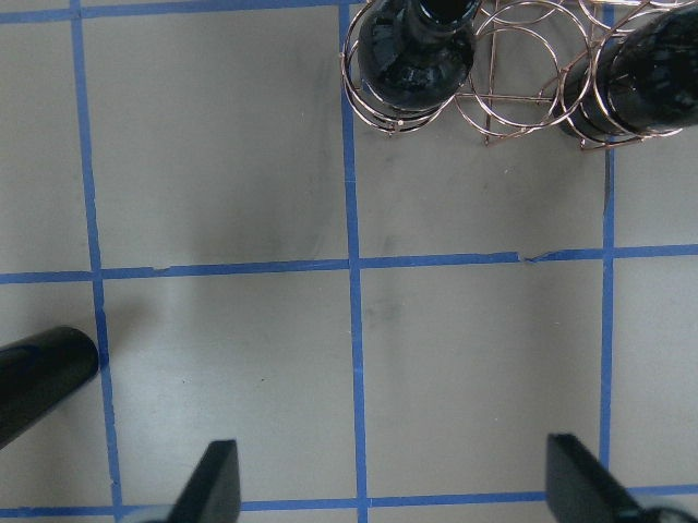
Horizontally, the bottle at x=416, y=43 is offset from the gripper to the right.
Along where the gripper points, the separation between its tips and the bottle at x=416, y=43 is 12 centimetres.
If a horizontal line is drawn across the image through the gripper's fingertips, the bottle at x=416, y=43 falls above it.
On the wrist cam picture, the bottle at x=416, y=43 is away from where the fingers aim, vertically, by 16 centimetres up.
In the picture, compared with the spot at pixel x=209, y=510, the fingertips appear higher.
